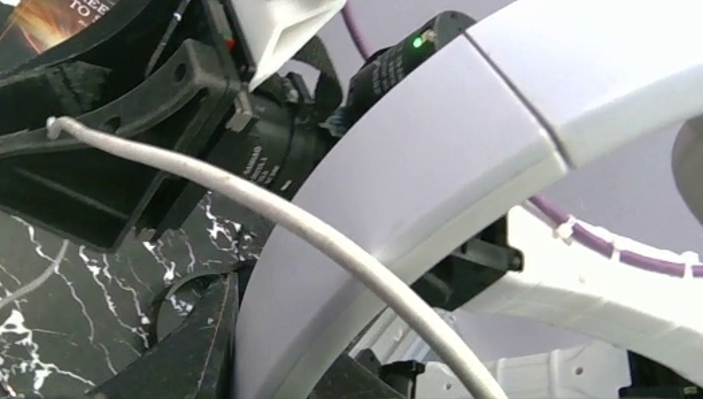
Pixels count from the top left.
Please compute the straight-line distance between the spot at [141, 343] and the spot at [376, 59].
a) 21 cm
b) 11 cm
c) 40 cm
Answer: c
Now determine: the spot at [234, 69] or the spot at [620, 298], which is farther from the camera?
a) the spot at [234, 69]
b) the spot at [620, 298]
Answer: b
please estimate depth for the spot at [321, 229]
a) 5 cm
b) 4 cm
c) 8 cm
Answer: c
camera to the spot at [55, 186] distance pls
a) 22 cm
b) 14 cm
Answer: a
Which is farther from the spot the photo was taken from, the spot at [141, 343] or the spot at [533, 325]?
a) the spot at [141, 343]
b) the spot at [533, 325]
Answer: b
How far is the spot at [620, 298] away from the spot at [321, 229]?
a) 15 cm
b) 31 cm
c) 22 cm
d) 44 cm
Answer: b
What's the depth of the spot at [376, 59] in this frame?
a) 122 cm
b) 265 cm
c) 56 cm
d) 26 cm
Answer: d
